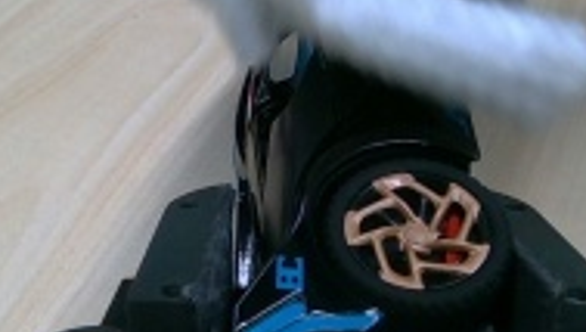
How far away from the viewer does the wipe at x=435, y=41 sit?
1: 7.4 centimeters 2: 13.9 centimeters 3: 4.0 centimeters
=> 1
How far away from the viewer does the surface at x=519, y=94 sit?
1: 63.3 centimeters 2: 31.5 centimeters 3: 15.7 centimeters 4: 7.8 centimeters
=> 4
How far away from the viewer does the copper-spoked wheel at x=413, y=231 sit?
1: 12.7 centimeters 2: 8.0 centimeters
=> 2
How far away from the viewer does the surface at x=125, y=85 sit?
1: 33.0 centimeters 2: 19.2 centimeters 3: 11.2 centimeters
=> 2
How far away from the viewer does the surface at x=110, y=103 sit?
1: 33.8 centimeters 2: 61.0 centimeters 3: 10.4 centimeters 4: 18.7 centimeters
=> 4
